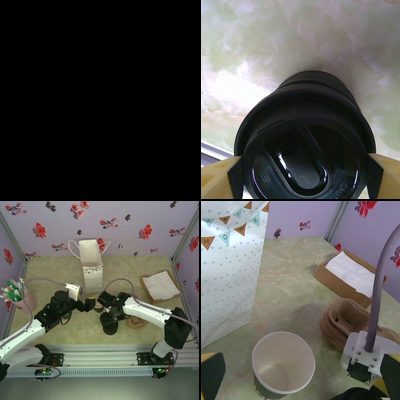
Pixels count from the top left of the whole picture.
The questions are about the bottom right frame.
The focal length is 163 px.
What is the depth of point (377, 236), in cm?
68.7
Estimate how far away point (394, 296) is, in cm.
69.9
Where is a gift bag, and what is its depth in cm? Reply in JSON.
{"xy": [217, 275], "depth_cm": 21.3}
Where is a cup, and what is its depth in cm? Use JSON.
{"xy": [284, 364], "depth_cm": 31.4}
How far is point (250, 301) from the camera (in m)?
0.315
